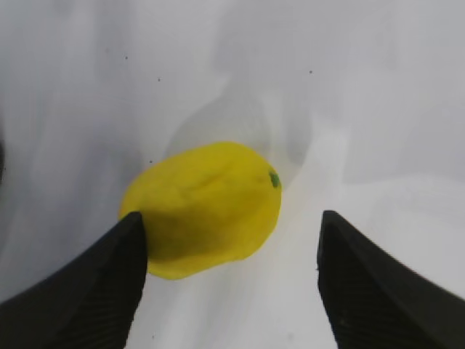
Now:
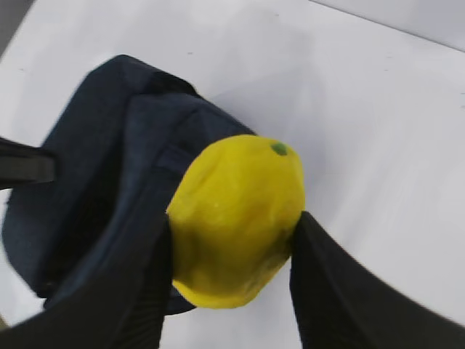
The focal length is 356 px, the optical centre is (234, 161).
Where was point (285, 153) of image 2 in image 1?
moved
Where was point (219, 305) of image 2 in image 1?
moved
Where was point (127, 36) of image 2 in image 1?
out of view
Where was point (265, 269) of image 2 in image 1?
moved
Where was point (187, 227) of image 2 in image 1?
moved
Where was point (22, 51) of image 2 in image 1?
out of view
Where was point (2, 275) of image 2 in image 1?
out of view
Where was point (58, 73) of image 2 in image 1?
out of view
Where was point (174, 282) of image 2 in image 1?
on the gripper
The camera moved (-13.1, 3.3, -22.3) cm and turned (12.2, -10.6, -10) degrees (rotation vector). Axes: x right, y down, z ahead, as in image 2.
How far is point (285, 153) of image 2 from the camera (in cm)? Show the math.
In image 1: it moved, so can't triangulate
Depth ~ 12.0 cm
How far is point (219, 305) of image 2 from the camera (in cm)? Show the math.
In image 1: it moved, so can't triangulate
Depth ~ 11.7 cm
